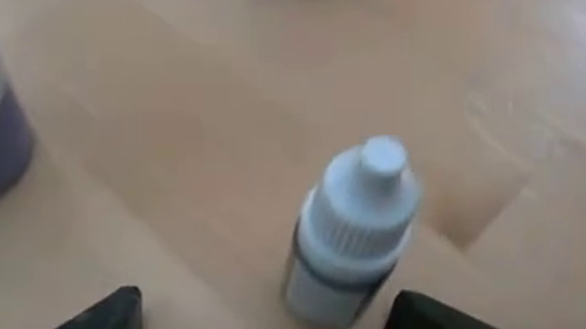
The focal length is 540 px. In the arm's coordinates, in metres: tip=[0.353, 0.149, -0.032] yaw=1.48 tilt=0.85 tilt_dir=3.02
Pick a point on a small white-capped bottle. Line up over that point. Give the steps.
Small white-capped bottle: pixel (349, 237)
Going straight down, the gripper lands at: (280, 309)
Error right in the image ~ 0.003 m
Error up in the image ~ -0.005 m (as if seen from straight overhead; perspective puts the point's pixel above the landing spot)
Image right, in the arm's axes = (cos(yaw), sin(yaw)) = (cos(1.48), sin(1.48)) = (0.091, 0.996)
Image up, in the arm's axes = (-sin(yaw), cos(yaw)) = (-0.996, 0.091)
Move = error right * image right + error up * image up = 0.003 * (0.091, 0.996) + (-0.005) * (-0.996, 0.091) = (0.005, 0.003) m
New position = tip + move = (0.353, 0.149) + (0.005, 0.003) = (0.358, 0.152) m
Length of the move = sqrt(0.005**2 + 0.003**2) = 0.006 m
Lined up to begin with (within 0.02 m)? 0.006 < 0.02, so yes
